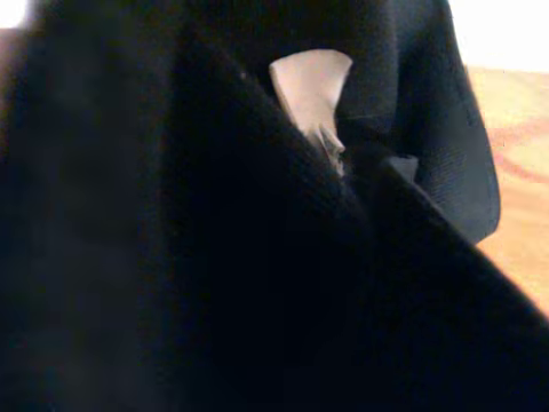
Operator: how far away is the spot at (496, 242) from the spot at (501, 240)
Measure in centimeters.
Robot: 0.4 cm
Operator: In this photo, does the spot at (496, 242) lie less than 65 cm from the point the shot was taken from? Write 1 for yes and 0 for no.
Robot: 1
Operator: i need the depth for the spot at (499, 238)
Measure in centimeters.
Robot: 32.6 cm
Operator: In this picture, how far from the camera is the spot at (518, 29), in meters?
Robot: 0.333 m
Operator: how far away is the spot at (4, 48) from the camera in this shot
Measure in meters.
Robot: 0.399 m
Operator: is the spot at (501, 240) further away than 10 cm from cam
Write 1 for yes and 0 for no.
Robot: 1
